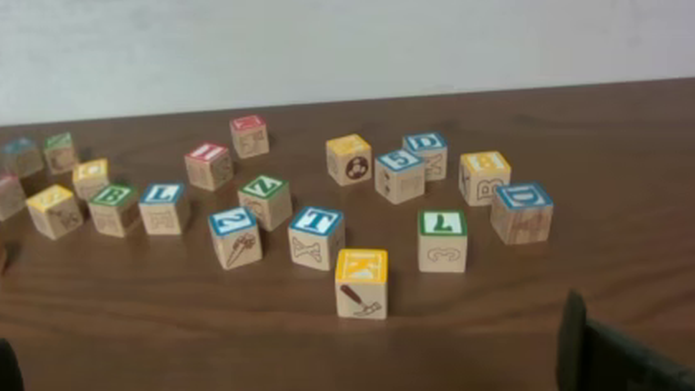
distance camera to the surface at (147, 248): 39.9cm.
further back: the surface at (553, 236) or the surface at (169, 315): The surface at (553, 236).
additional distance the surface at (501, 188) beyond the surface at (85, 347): 7.3cm.
